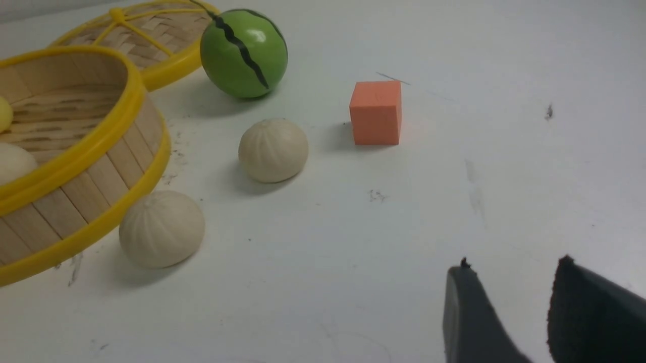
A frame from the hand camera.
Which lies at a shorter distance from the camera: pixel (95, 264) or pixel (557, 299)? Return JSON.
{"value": "pixel (557, 299)"}

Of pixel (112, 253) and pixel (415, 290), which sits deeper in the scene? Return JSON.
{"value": "pixel (112, 253)"}

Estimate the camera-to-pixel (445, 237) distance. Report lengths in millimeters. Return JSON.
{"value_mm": 277}

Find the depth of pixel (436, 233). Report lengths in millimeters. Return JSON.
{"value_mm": 280}

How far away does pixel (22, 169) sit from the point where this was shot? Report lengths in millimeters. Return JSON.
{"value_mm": 317}

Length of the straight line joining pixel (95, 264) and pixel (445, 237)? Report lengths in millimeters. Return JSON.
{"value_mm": 231}

